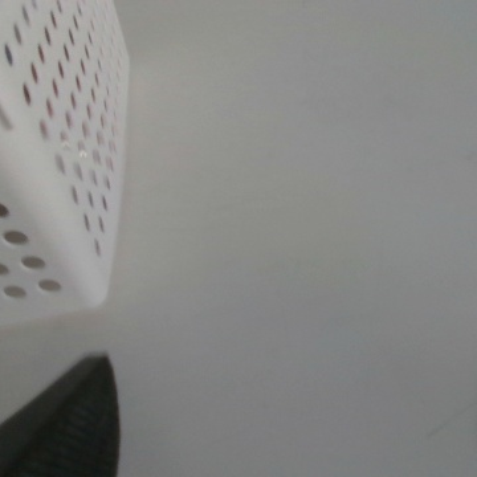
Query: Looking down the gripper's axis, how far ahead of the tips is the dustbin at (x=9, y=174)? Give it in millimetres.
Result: Moving straight along its axis, the tool tip reaches the level of the dustbin at (x=9, y=174) after 110 millimetres.
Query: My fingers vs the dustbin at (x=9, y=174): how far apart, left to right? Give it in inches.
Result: Seen from the wrist camera, the dustbin at (x=9, y=174) is offset from the fingertips by 4.0 inches left.
